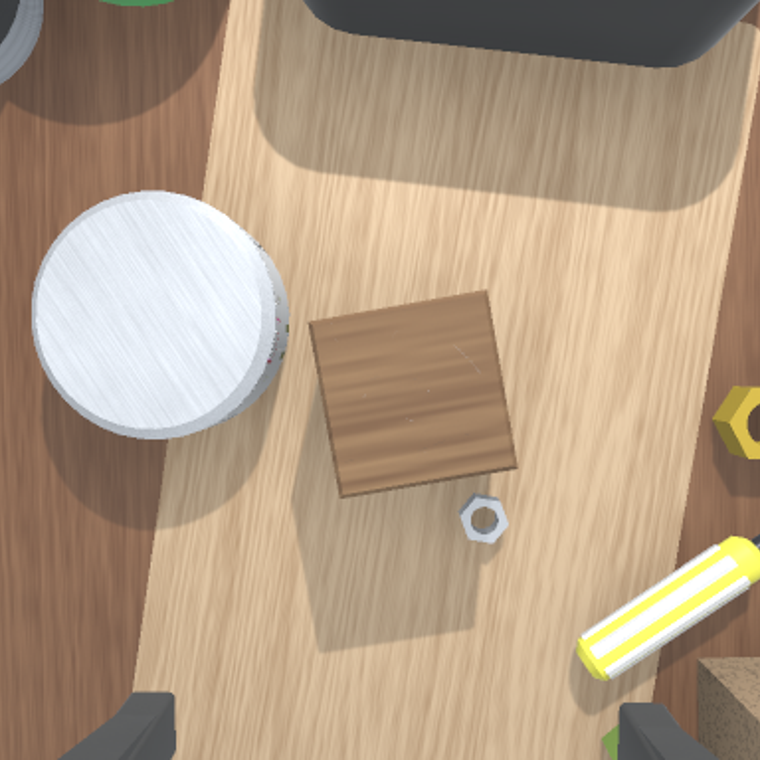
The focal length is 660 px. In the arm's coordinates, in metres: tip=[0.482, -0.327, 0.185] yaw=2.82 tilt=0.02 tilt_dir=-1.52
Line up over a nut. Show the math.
Nut: pixel (489, 531)
Where the gripper would land: (399, 547)
Gap right in the picture ≈ 0.034 m
Gap up in the picture ≈ 0.009 m
Picture right, in the arm's axes = (cos(yaw), sin(yaw)) = (cos(2.82), sin(2.82)) = (-0.949, 0.316)
Picture up, in the arm's axes = (-sin(yaw), cos(yaw)) = (-0.316, -0.949)
Move = gap right × picture right + gap up × picture up = 0.034 × (-0.949, 0.316) + 0.009 × (-0.316, -0.949) = (-0.035, 0.002) m
Goal = tip + move = (0.482, -0.327) + (-0.035, 0.002) = (0.447, -0.325) m
Distance to move = √((-0.035)² + 0.002²) = 0.035 m
Lined up to begin with (within 0.02 m)? 0.035 ≥ 0.02, so no
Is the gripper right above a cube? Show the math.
Cube: pixel (412, 394)
Where the gripper would land: (399, 547)
Gap right in the picture ≈ 0.004 m
Gap up in the picture ≈ 0.063 m
Picture right, in the arm's axes = (cos(yaw), sin(yaw)) = (cos(2.82), sin(2.82)) = (-0.949, 0.316)
Picture up, in the arm's axes = (-sin(yaw), cos(yaw)) = (-0.316, -0.949)
Move = gap right × picture right + gap up × picture up = 0.004 × (-0.949, 0.316) + 0.063 × (-0.316, -0.949) = (-0.024, -0.059) m
Goal = tip + move = (0.482, -0.327) + (-0.024, -0.059) = (0.458, -0.386) m
Distance to move = √((-0.024)² + (-0.059)²) = 0.064 m
Lined up (within 0.02 m)? 0.064 ≥ 0.02, so no
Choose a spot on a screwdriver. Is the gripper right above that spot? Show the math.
Screwdriver: pixel (703, 586)
Where the gripper would land: (399, 547)
Gap right in the picture ≈ 0.109 m
Gap up in the picture ≈ -0.008 m
Picture right, in the arm's axes = (cos(yaw), sin(yaw)) = (cos(2.82), sin(2.82)) = (-0.949, 0.316)
Picture up, in the arm's axes = (-sin(yaw), cos(yaw)) = (-0.316, -0.949)
Move = gap right × picture right + gap up × picture up = 0.109 × (-0.949, 0.316) + (-0.008) × (-0.316, -0.949) = (-0.101, 0.042) m
Goal = tip + move = (0.482, -0.327) + (-0.101, 0.042) = (0.381, -0.285) m
Distance to move = √((-0.101)² + 0.042²) = 0.109 m
Lined up (within 0.02 m)? 0.109 ≥ 0.02, so no
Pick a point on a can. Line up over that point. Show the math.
Can: pixel (159, 315)
Where the gripper would land: (399, 547)
Gap right in the picture ≈ -0.081 m
Gap up in the picture ≈ 0.088 m
Picture right, in the arm's axes = (cos(yaw), sin(yaw)) = (cos(2.82), sin(2.82)) = (-0.949, 0.316)
Picture up, in the arm's axes = (-sin(yaw), cos(yaw)) = (-0.316, -0.949)
Move = gap right × picture right + gap up × picture up = -0.081 × (-0.949, 0.316) + 0.088 × (-0.316, -0.949) = (0.049, -0.109) m
Goal = tip + move = (0.482, -0.327) + (0.049, -0.109) = (0.531, -0.436) m
Distance to move = √(0.049² + (-0.109)²) = 0.120 m
Lined up to begin with (within 0.02 m)? 0.120 ≥ 0.02, so no
